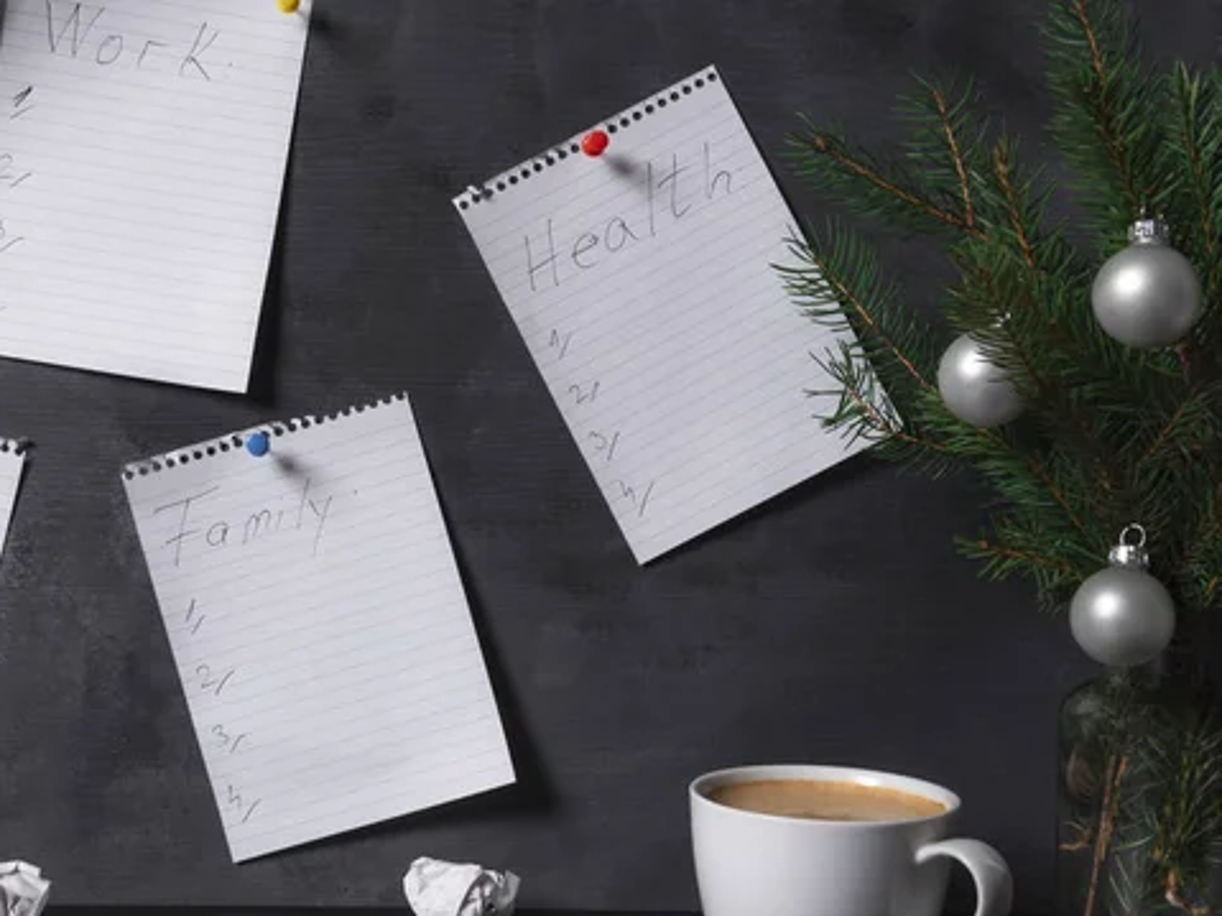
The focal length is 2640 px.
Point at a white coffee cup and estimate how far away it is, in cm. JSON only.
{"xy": [838, 886], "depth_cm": 97.5}
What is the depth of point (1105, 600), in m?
0.937
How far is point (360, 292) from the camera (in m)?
1.094
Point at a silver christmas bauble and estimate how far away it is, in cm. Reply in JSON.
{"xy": [1123, 608], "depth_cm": 93.3}
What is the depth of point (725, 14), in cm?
108.3
